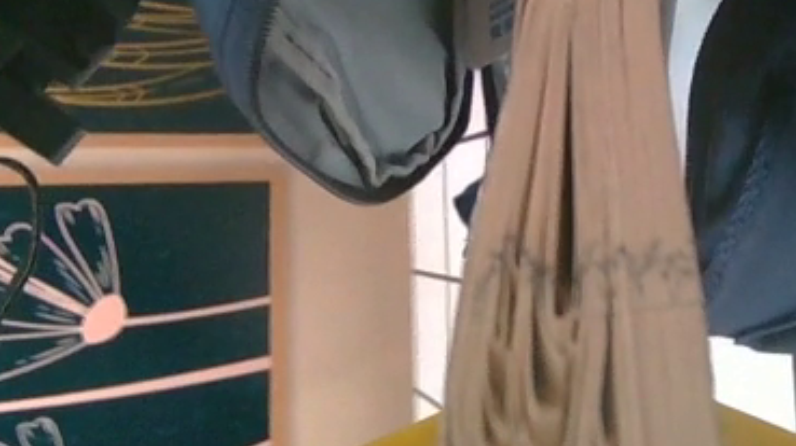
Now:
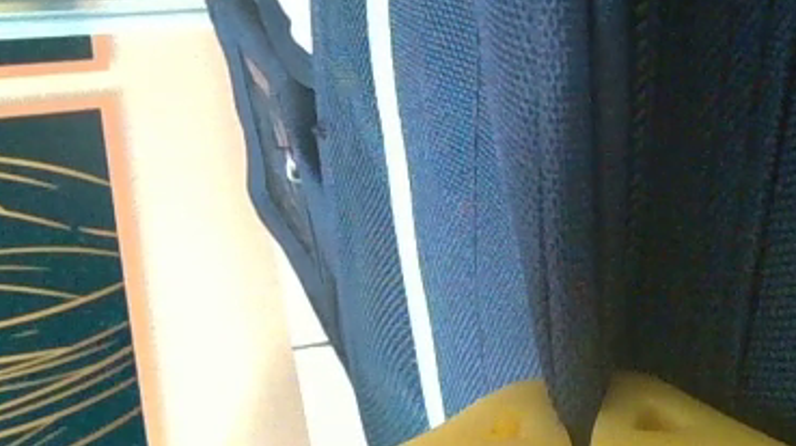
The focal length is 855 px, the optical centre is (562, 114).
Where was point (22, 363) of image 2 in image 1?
[182, 13]
